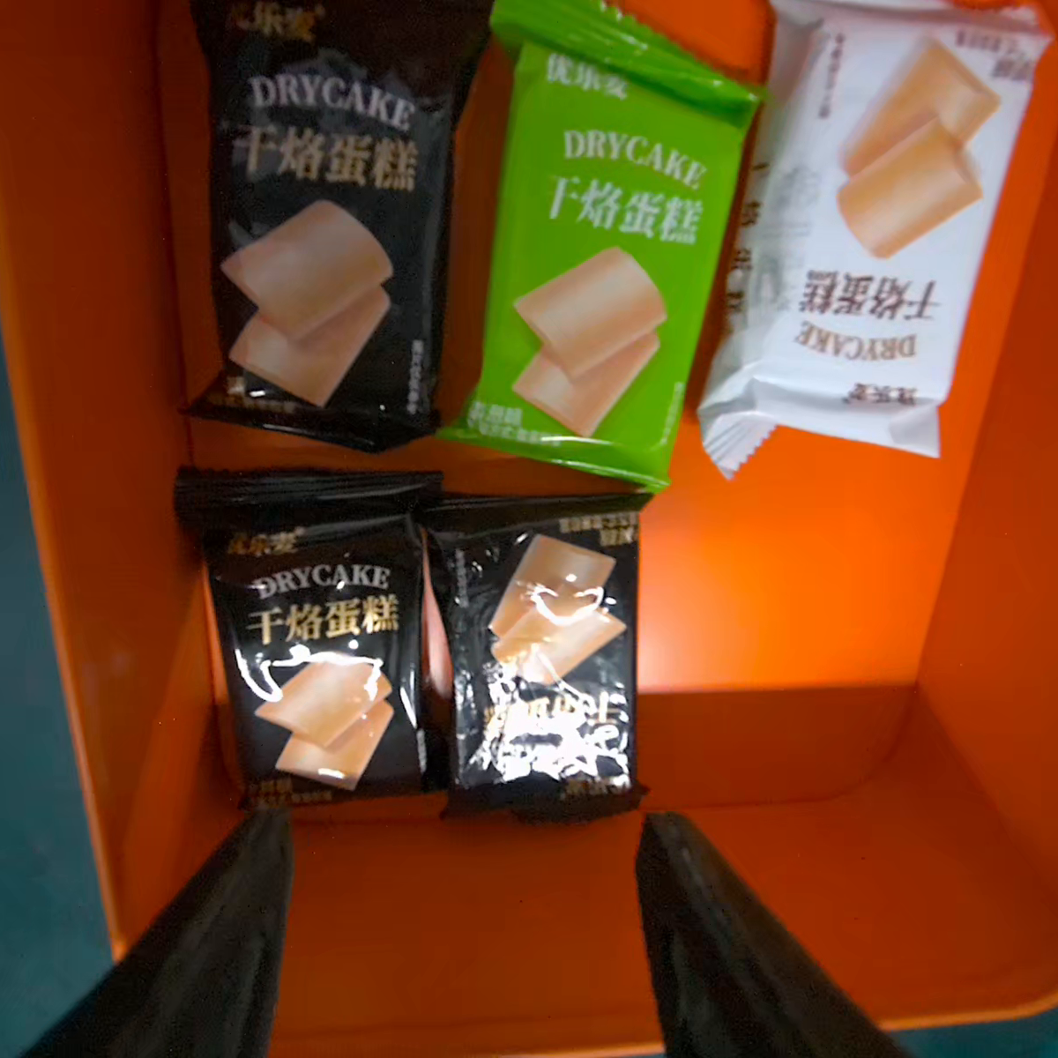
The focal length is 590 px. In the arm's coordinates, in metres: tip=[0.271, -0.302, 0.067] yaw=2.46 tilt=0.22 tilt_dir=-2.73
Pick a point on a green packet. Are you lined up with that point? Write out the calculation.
Green packet: pixel (627, 130)
Going straight down, the gripper lands at: (453, 716)
Error right in the picture ≈ 0.033 m
Error up in the picture ≈ 0.108 m
Picture right, in the arm's axes = (cos(yaw), sin(yaw)) = (cos(2.46), sin(2.46)) = (-0.777, 0.630)
Picture up, in the arm's axes = (-sin(yaw), cos(yaw)) = (-0.630, -0.777)
Move = error right × picture right + error up × picture up = 0.033 × (-0.777, 0.630) + 0.108 × (-0.630, -0.777) = (-0.094, -0.063) m
Target = tip + move = (0.271, -0.302) + (-0.094, -0.063) = (0.177, -0.365) m
Distance to move = √((-0.094)² + (-0.063)²) = 0.113 m
Lined up (within 0.02 m)? 0.113 ≥ 0.02, so no
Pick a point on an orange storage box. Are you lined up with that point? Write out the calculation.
Orange storage box: pixel (949, 648)
Going straight down, the gripper lands at: (453, 716)
Error right in the picture ≈ 0.124 m
Error up in the picture ≈ 0.005 m
Picture right, in the arm's axes = (cos(yaw), sin(yaw)) = (cos(2.46), sin(2.46)) = (-0.777, 0.630)
Picture up, in the arm's axes = (-sin(yaw), cos(yaw)) = (-0.630, -0.777)
Move = error right × picture right + error up × picture up = 0.124 × (-0.777, 0.630) + 0.005 × (-0.630, -0.777) = (-0.099, 0.074) m
Target = tip + move = (0.271, -0.302) + (-0.099, 0.074) = (0.172, -0.228) m
Distance to move = √((-0.099)² + 0.074²) = 0.124 m
Lined up (within 0.02 m)? 0.124 ≥ 0.02, so no
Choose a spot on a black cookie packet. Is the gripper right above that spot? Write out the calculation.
Black cookie packet: pixel (309, 538)
Going straight down, the gripper lands at: (453, 716)
Error right in the picture ≈ -0.028 m
Error up in the picture ≈ 0.038 m
Picture right, in the arm's axes = (cos(yaw), sin(yaw)) = (cos(2.46), sin(2.46)) = (-0.777, 0.630)
Picture up, in the arm's axes = (-sin(yaw), cos(yaw)) = (-0.630, -0.777)
Move = error right × picture right + error up × picture up = -0.028 × (-0.777, 0.630) + 0.038 × (-0.630, -0.777) = (-0.002, -0.047) m
Target = tip + move = (0.271, -0.302) + (-0.002, -0.047) = (0.269, -0.349) m
Distance to move = √((-0.002)² + (-0.047)²) = 0.047 m
Lined up (within 0.02 m)? 0.047 ≥ 0.02, so no
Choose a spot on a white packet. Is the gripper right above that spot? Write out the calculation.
White packet: pixel (897, 85)
Going straight down, the gripper lands at: (453, 716)
Error right in the picture ≈ 0.081 m
Error up in the picture ≈ 0.115 m
Picture right, in the arm's axes = (cos(yaw), sin(yaw)) = (cos(2.46), sin(2.46)) = (-0.777, 0.630)
Picture up, in the arm's axes = (-sin(yaw), cos(yaw)) = (-0.630, -0.777)
Move = error right × picture right + error up × picture up = 0.081 × (-0.777, 0.630) + 0.115 × (-0.630, -0.777) = (-0.135, -0.038) m
Target = tip + move = (0.271, -0.302) + (-0.135, -0.038) = (0.136, -0.340) m
Distance to move = √((-0.135)² + (-0.038)²) = 0.140 m
Lined up (within 0.02 m)? 0.140 ≥ 0.02, so no
